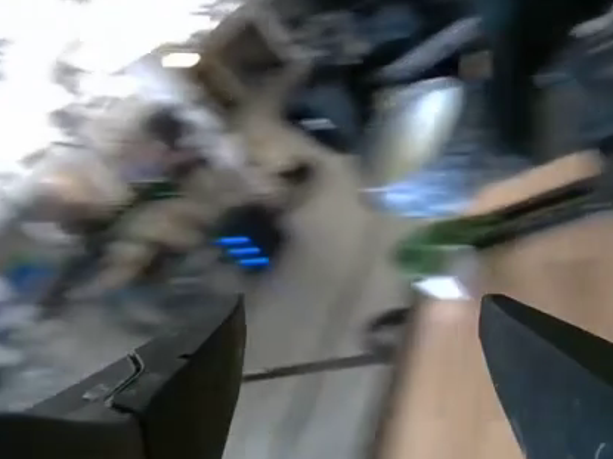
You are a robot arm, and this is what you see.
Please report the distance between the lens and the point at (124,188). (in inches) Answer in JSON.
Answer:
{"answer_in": 154.8}
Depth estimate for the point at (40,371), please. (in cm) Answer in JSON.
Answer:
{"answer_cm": 376.3}
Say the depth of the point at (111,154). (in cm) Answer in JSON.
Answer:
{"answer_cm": 389.7}
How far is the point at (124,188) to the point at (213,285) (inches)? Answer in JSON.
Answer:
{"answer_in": 42.1}
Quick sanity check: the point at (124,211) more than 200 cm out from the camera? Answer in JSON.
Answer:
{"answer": true}
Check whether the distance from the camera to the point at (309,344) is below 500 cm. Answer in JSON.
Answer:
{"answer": true}
